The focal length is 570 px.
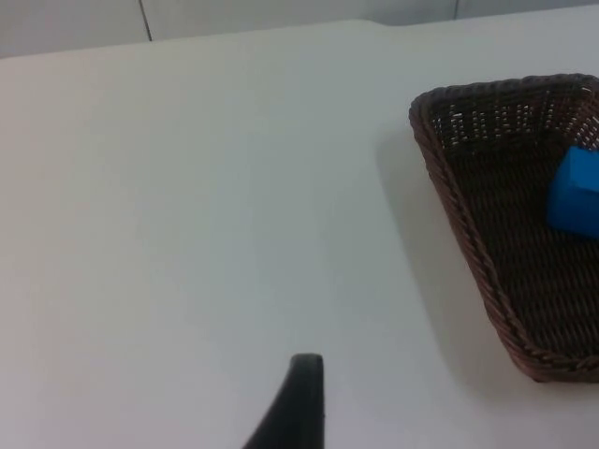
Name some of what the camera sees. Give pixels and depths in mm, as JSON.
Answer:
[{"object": "basket", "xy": [468, 235], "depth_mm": 423}, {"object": "large blue block", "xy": [576, 192], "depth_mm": 457}]

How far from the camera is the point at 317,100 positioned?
64.3 cm

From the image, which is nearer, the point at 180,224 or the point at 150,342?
the point at 150,342

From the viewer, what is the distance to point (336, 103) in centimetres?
63.8

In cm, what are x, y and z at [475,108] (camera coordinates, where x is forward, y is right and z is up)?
(54.2, 16.2, 11.8)

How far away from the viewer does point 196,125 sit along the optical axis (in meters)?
0.620

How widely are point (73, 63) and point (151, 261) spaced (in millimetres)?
343

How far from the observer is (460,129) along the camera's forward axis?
0.549 meters

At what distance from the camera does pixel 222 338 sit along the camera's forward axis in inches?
17.72

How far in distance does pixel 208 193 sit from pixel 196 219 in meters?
0.034

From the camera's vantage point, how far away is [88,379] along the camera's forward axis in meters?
0.431

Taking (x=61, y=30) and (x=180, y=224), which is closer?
(x=180, y=224)

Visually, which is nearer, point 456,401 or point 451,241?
point 456,401

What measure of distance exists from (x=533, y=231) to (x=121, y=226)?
0.367 metres

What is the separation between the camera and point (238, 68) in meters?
0.687

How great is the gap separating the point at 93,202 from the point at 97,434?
0.231m

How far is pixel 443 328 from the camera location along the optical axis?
0.449m

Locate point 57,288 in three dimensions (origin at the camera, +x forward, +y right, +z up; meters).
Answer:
(0.486, -0.206, -0.045)
